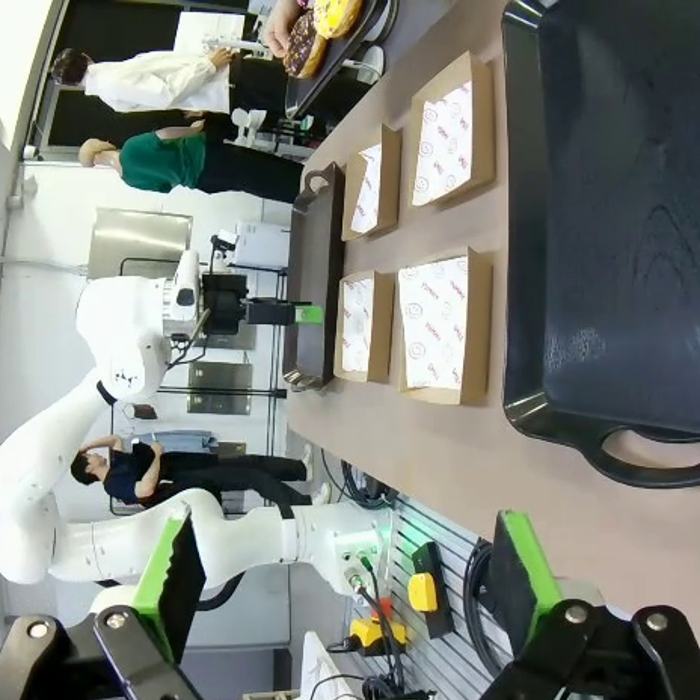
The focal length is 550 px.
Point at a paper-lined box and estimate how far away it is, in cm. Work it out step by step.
Position in the image: (367, 293)
Opposite edges: (360, 381), (368, 271)
Span in pixels = sqrt((368 - 360)^2 + (381 - 271)^2) = 110 px
Actual span: about 14.7 cm
Depth = focal length * actual span / span in pixels = 550 * 14.7 / 110 = 73.5 cm
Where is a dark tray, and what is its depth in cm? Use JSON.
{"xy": [661, 113], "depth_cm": 28.4}
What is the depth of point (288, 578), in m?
4.424
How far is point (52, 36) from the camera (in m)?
3.515
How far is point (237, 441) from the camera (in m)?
4.322
